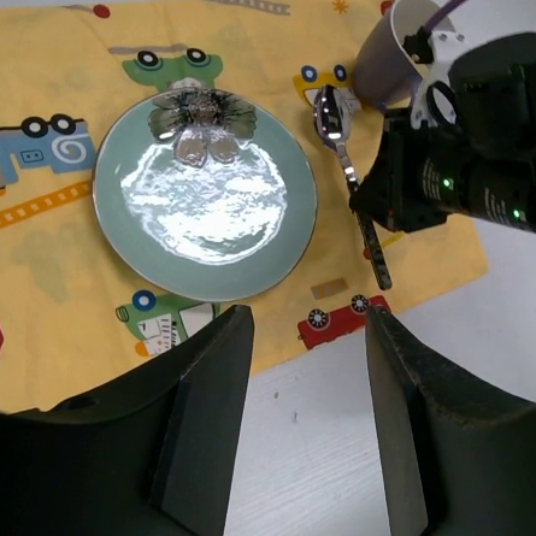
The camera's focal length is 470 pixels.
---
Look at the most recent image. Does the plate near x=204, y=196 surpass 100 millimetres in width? yes
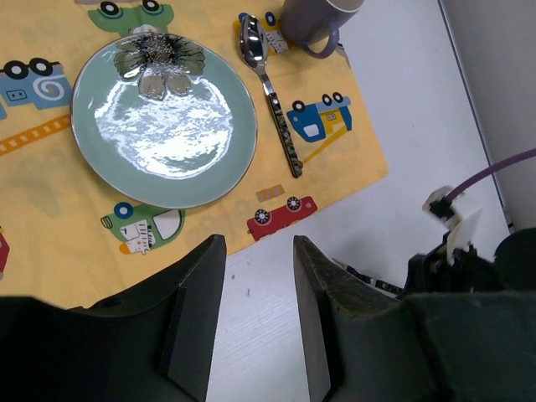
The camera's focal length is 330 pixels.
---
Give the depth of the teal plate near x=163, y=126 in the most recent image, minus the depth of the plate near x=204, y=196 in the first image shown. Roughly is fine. -61 millimetres
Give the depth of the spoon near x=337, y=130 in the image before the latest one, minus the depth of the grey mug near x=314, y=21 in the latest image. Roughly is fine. 73 millimetres
